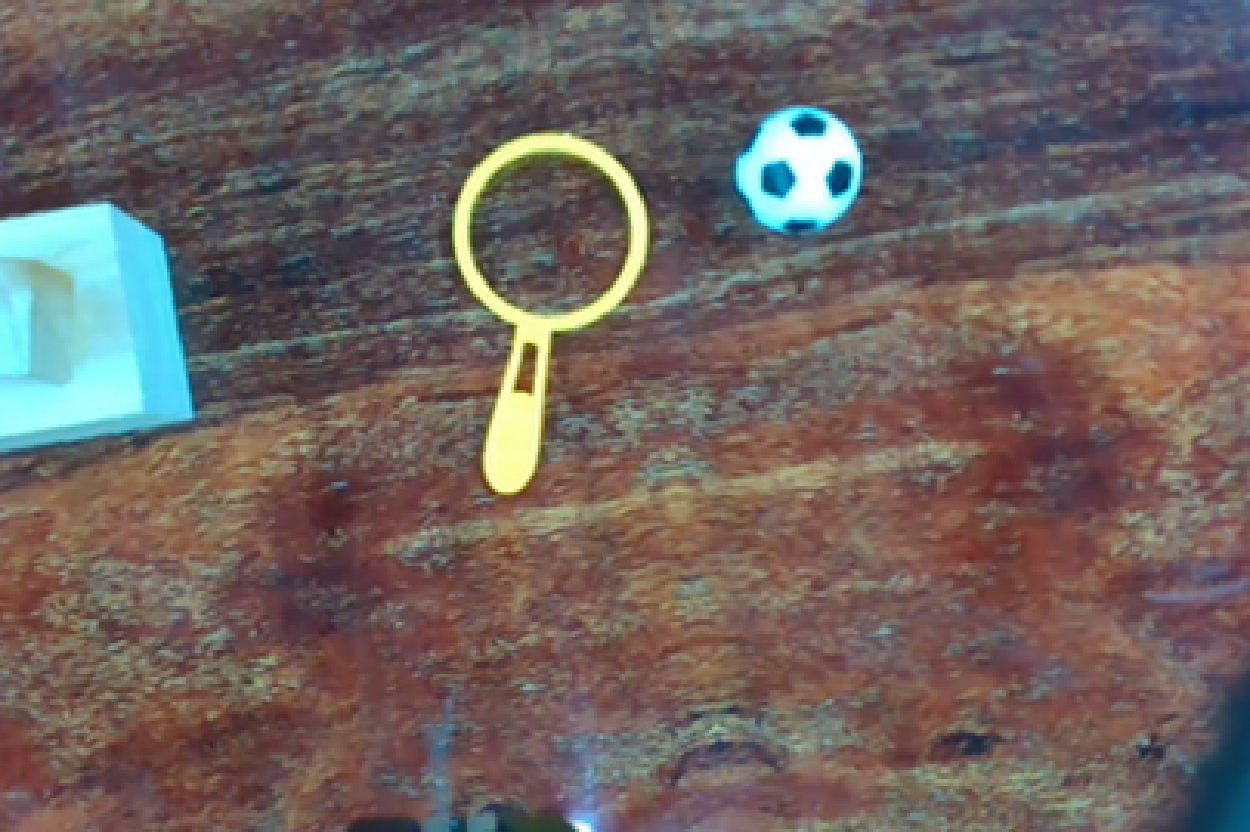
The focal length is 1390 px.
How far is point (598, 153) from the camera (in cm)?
41.8
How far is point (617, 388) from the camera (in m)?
0.42
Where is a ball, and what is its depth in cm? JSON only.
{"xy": [799, 168], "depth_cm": 38.7}
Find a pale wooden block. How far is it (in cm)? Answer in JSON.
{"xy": [41, 329], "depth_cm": 34.8}
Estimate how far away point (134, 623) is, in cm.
42.8
